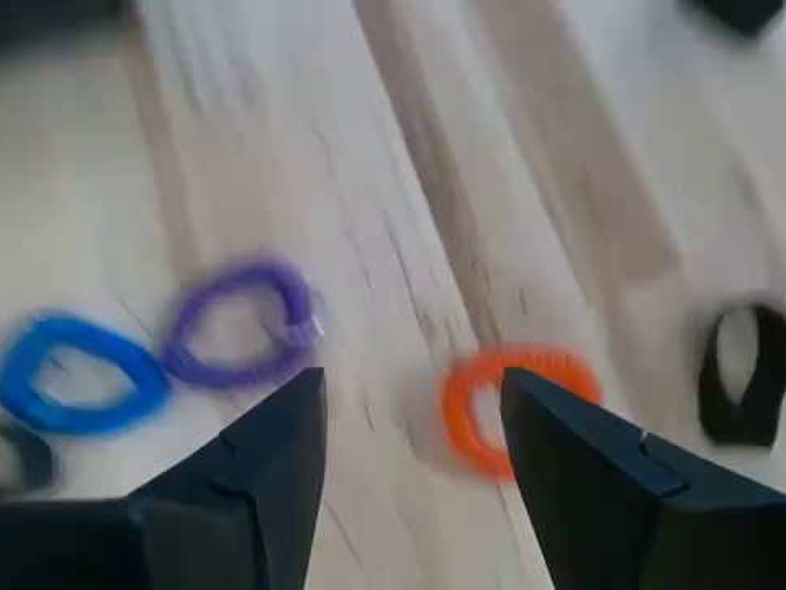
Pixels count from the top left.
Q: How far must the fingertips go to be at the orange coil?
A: 8.3cm
